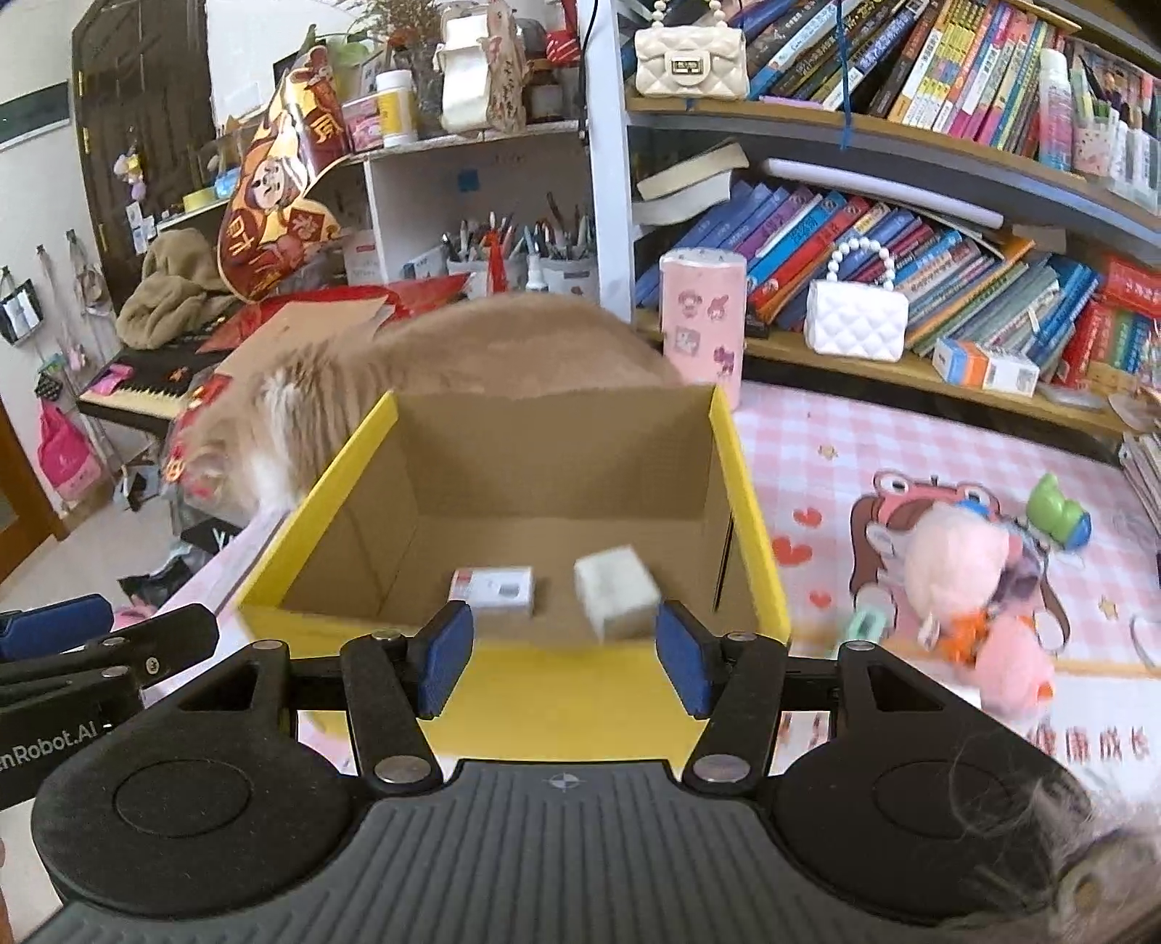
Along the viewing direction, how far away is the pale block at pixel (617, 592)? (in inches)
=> 12.9 inches
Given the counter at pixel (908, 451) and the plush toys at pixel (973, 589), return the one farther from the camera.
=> the counter
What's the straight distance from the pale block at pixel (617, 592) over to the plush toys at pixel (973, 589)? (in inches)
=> 9.3 inches
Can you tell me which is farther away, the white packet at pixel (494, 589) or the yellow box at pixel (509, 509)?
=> the yellow box
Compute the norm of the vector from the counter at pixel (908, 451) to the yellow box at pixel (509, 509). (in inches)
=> 16.1 inches
